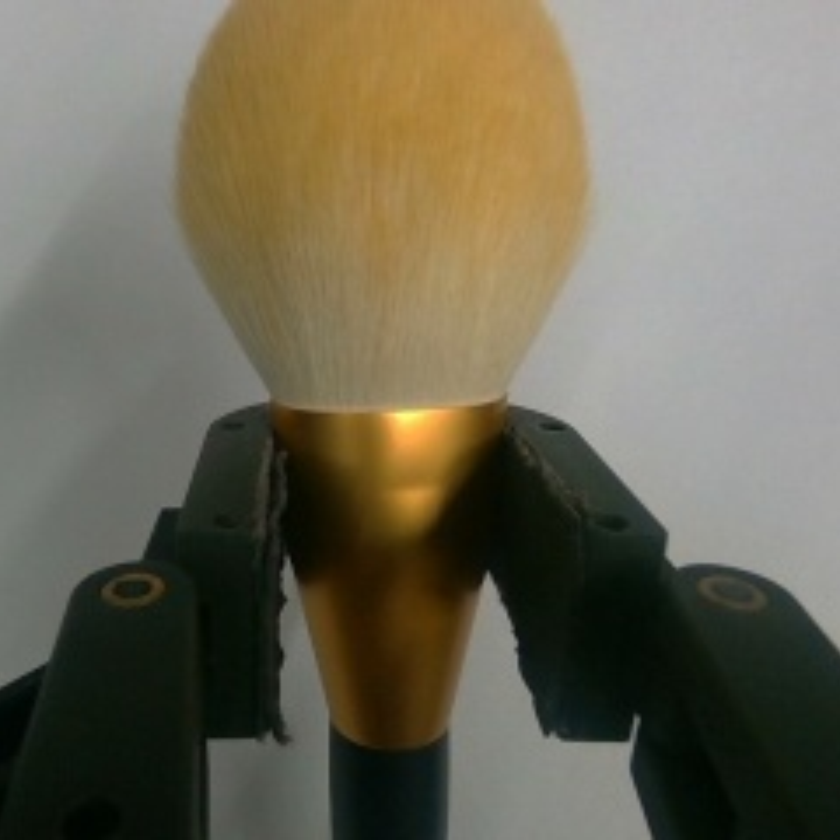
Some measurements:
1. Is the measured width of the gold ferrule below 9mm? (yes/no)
No.
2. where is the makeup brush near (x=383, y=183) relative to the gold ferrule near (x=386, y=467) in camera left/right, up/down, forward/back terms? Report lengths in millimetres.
1 left, then 26 up, then 13 back
